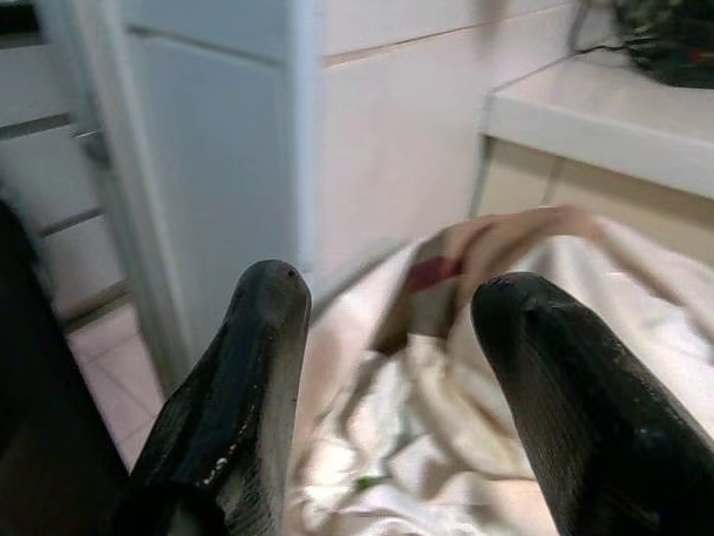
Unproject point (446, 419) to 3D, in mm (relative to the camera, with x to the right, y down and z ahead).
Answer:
(42, 71, 222)

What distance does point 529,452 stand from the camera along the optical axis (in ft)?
0.272

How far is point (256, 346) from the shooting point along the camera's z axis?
6.9cm

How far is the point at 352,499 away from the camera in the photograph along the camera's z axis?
20.2 cm

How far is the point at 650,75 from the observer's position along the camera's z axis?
0.443m

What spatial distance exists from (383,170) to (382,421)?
13.4 cm

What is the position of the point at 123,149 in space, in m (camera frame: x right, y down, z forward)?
(-0.139, -0.070, 0.279)

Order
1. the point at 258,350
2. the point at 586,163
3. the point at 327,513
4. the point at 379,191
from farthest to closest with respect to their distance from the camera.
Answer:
the point at 586,163
the point at 379,191
the point at 327,513
the point at 258,350

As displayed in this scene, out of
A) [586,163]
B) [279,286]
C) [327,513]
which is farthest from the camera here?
[586,163]

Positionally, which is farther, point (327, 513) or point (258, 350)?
point (327, 513)

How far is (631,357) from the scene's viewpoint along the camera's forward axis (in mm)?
68

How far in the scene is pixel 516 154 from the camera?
0.382 metres

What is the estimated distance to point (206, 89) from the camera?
0.742 ft

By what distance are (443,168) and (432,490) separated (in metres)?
0.209

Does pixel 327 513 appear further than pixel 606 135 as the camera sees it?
No

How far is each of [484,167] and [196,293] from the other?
0.246m

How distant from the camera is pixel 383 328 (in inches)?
9.33

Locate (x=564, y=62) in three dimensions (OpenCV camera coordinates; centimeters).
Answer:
(20.2, -20.0, 45.5)

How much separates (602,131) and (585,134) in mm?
11

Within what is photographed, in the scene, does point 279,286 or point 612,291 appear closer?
point 279,286

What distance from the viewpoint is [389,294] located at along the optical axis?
24.0cm

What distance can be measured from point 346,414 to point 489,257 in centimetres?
10.2

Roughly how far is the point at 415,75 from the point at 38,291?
1.095 feet
